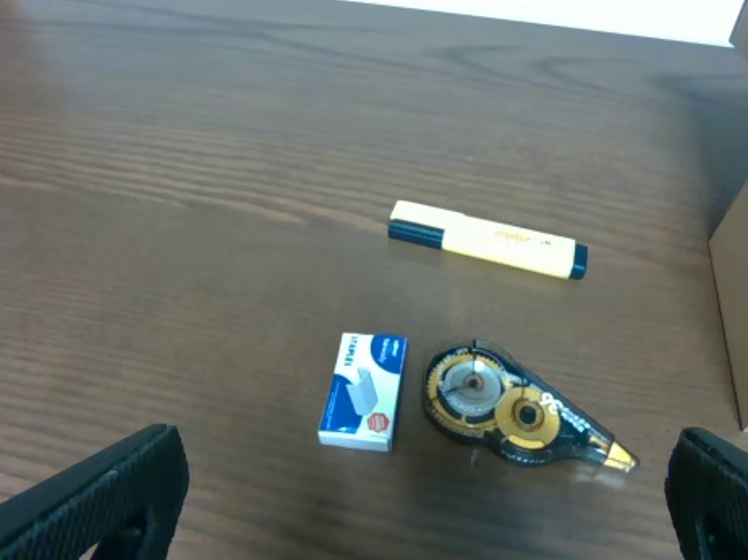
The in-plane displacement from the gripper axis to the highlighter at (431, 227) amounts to 0.005 m to the right and 0.041 m down.
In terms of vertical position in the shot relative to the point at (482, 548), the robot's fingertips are further up.
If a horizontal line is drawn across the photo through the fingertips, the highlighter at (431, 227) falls above it.
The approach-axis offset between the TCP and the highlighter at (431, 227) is 0.217 m.
